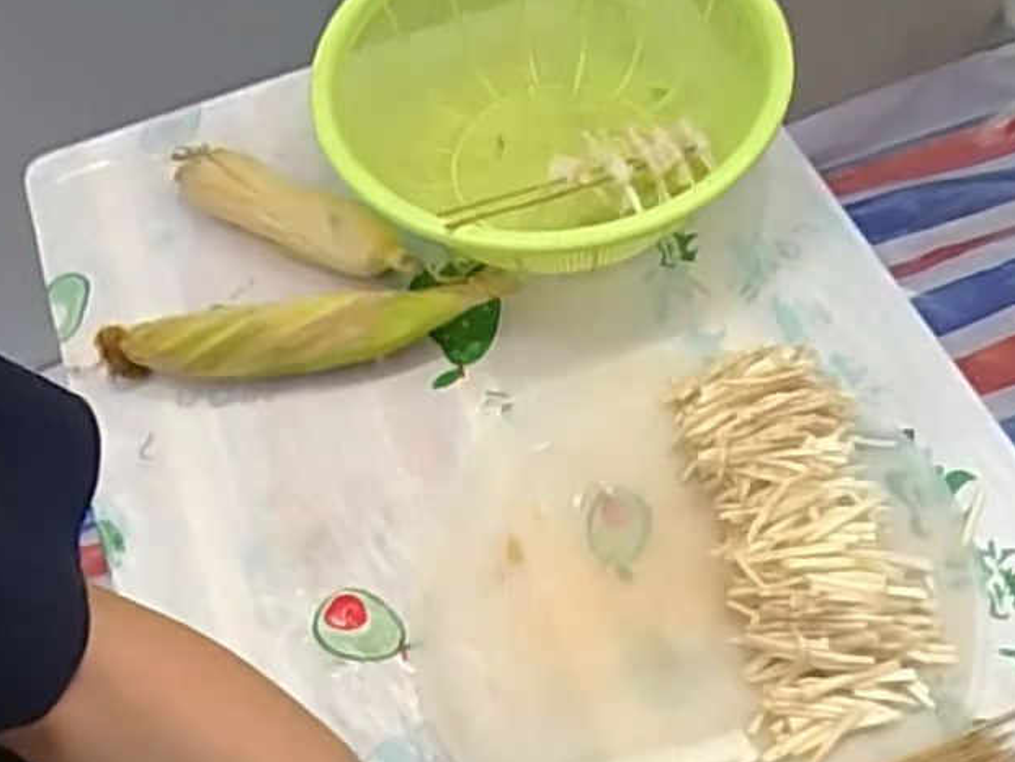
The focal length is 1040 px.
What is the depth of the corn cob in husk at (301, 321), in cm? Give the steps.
Edges: (94, 347), (497, 298)
Physical size: about 27.6 cm
Size in pixels = sqrt((497 - 94)^2 + (347 - 298)^2) = 406 px
Depth = focal length * physical size / size in pixels = 1040 * 27.6 / 406 = 70.7 cm
